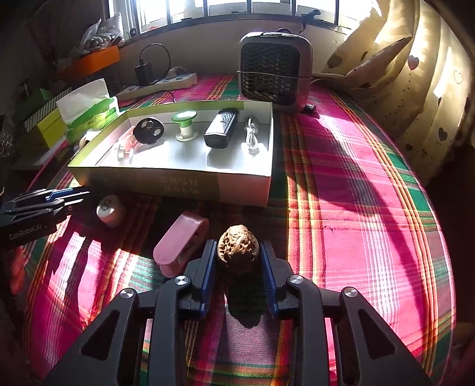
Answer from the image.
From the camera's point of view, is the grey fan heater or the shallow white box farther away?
grey fan heater
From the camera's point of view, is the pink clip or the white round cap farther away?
white round cap
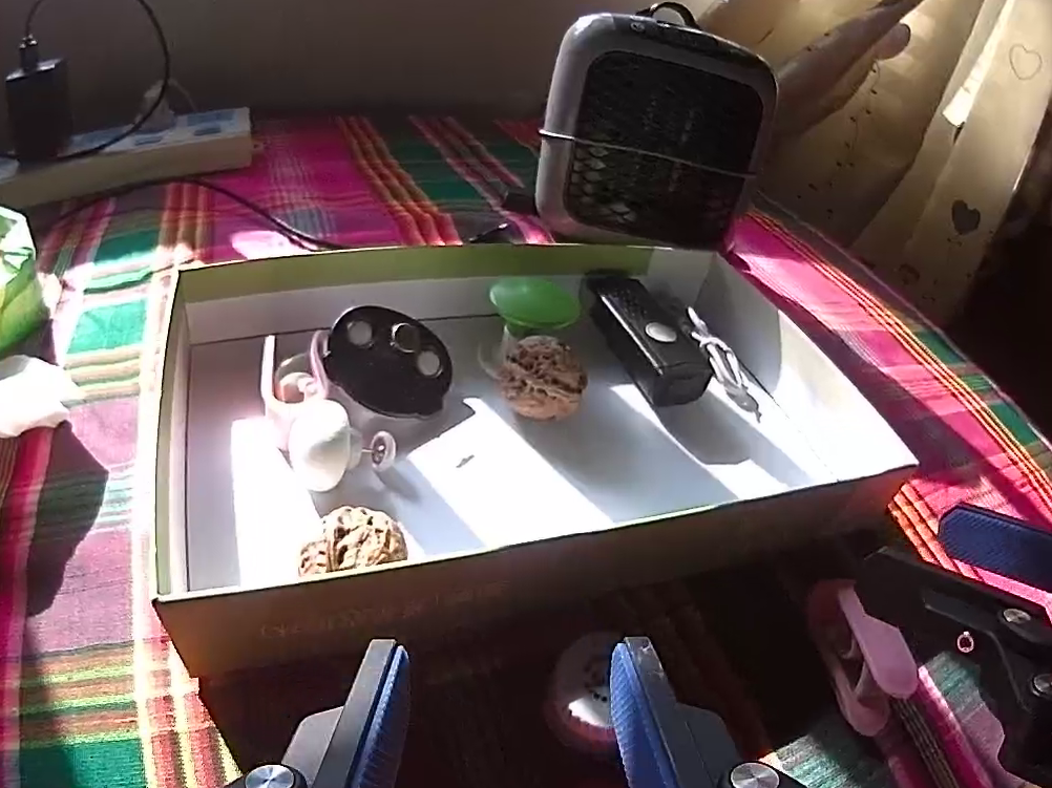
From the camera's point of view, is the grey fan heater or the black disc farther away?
grey fan heater
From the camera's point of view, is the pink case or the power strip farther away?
power strip
